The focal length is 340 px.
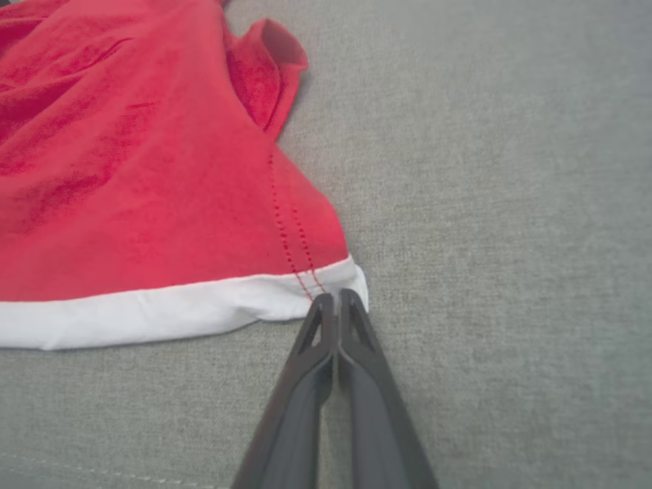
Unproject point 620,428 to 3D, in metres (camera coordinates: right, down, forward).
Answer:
(0.068, 0.042, 0.070)

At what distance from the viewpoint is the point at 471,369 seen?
0.08 m

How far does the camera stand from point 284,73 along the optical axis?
141mm

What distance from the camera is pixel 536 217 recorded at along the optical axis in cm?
9.2

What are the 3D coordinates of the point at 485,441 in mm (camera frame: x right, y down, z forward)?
(39, 49, 77)

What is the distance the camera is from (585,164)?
9.4 centimetres

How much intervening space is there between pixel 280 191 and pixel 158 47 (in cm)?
11.8

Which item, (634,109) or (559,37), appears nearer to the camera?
(634,109)

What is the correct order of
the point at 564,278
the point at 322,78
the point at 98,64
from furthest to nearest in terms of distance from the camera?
the point at 98,64, the point at 322,78, the point at 564,278

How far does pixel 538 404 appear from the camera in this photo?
0.08 m

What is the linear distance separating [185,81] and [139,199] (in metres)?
0.05

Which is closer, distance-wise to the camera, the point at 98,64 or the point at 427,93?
the point at 427,93

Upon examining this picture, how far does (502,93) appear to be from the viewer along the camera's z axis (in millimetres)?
114

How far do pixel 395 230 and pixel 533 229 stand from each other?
3.8 centimetres

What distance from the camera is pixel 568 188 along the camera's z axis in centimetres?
9.3

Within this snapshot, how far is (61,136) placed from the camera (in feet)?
0.55

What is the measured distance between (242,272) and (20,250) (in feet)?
0.37
